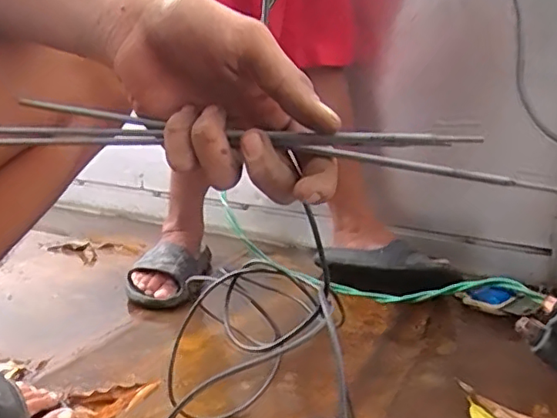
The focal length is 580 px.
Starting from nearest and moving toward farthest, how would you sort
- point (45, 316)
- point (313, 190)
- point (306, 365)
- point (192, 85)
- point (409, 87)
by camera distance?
point (313, 190), point (192, 85), point (306, 365), point (45, 316), point (409, 87)

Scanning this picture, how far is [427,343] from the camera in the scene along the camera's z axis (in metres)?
0.849

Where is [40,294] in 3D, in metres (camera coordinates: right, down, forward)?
(-0.414, 0.148, 0.995)

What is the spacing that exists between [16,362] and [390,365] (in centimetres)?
50.0

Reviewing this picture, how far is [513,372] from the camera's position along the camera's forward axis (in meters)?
0.786

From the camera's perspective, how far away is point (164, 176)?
4.370 feet

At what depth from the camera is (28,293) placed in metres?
0.993

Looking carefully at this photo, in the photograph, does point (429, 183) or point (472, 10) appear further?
point (429, 183)

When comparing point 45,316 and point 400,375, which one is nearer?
point 400,375

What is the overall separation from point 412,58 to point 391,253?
47.3 cm

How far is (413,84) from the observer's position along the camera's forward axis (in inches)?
50.65

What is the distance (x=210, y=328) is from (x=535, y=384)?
44.3 centimetres

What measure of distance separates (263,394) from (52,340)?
382 millimetres

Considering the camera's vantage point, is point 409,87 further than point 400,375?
Yes

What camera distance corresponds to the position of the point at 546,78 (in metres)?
1.015

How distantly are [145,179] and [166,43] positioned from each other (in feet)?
3.608

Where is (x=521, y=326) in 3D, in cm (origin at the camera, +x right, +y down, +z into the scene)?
(18.3, 8.8, 43.9)

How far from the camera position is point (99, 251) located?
117.7cm

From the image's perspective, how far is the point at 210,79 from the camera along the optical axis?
0.290m

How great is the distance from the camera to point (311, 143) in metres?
0.285

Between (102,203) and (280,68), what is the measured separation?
1.259 metres

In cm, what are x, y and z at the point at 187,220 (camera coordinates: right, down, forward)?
(-16.5, 2.0, 104.1)

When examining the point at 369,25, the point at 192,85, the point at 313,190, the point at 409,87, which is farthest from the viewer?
the point at 409,87
